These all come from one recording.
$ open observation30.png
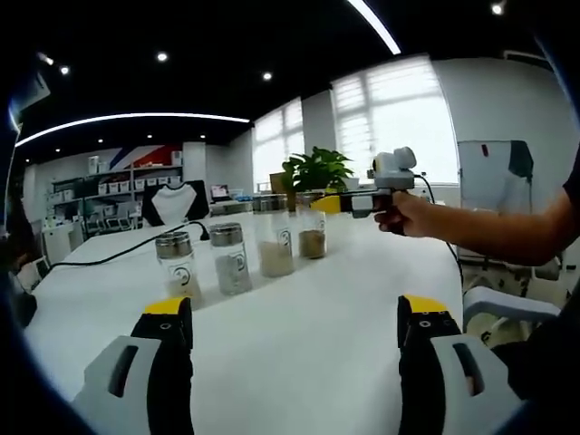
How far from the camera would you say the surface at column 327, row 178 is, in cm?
Roughly 95.8 centimeters
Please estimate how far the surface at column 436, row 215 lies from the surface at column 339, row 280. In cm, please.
Roughly 17.5 centimeters
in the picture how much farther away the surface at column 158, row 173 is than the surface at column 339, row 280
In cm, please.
Roughly 354.2 centimeters
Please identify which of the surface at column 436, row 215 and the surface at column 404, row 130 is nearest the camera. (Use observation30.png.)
The surface at column 436, row 215
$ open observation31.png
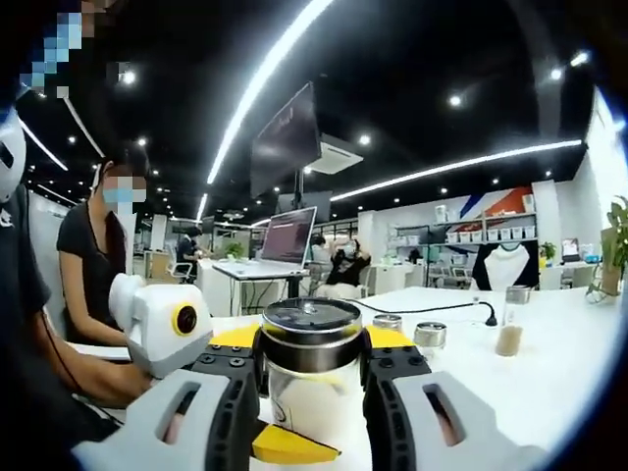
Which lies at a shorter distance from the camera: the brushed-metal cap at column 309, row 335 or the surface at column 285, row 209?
The brushed-metal cap at column 309, row 335
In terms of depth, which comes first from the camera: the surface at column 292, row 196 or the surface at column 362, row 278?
The surface at column 292, row 196
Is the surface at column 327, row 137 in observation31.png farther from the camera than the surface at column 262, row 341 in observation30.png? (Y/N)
Y
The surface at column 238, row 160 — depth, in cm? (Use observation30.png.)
Roughly 469.1 centimeters
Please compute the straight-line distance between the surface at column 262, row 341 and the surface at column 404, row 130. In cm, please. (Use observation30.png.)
Roughly 255.4 centimeters
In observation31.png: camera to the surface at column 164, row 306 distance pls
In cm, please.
Roughly 10.9 centimeters
